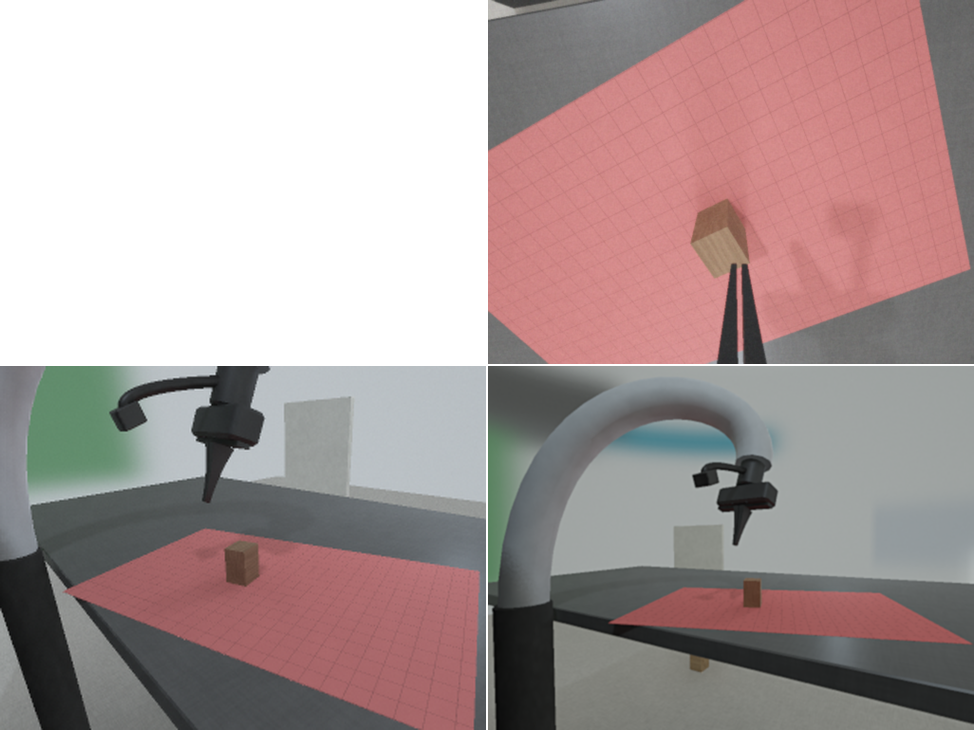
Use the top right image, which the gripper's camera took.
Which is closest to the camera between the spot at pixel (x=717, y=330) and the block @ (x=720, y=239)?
I'd say the block @ (x=720, y=239).

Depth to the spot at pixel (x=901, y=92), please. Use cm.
The depth is 21.1cm.

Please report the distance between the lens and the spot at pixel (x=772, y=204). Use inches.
9.7in or so.

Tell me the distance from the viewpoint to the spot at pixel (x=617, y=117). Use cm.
It's about 21.5cm away.

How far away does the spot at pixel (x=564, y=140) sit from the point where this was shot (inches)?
Around 8.7in.

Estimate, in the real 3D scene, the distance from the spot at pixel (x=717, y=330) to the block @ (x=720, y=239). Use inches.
Looks like 7.0in.

